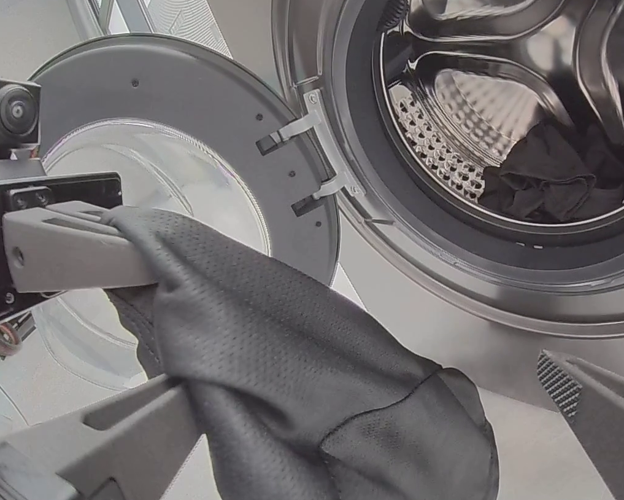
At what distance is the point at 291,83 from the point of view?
317mm

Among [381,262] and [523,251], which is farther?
[381,262]

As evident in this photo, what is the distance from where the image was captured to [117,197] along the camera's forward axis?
0.511ft

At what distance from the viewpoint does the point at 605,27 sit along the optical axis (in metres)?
0.225

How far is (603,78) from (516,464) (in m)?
0.574

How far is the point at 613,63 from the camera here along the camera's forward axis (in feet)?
0.819

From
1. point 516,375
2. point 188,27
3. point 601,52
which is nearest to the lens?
point 601,52

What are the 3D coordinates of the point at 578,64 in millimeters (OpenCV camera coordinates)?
(346, -238, 277)

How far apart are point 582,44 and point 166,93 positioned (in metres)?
0.502

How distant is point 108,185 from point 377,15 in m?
0.238

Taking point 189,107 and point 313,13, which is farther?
point 189,107

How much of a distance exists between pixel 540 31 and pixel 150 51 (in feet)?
1.557

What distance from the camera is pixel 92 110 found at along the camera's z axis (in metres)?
0.281

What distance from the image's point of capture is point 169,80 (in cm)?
27.5

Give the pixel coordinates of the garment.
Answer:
[332, 421]

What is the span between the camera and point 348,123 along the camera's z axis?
0.297m

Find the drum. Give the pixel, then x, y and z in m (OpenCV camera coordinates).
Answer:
(529,67), at (0.304, -0.256, 0.336)

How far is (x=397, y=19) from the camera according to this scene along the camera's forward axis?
246 millimetres

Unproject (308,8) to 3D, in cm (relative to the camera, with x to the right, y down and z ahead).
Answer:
(-1.2, -21.0, 23.4)
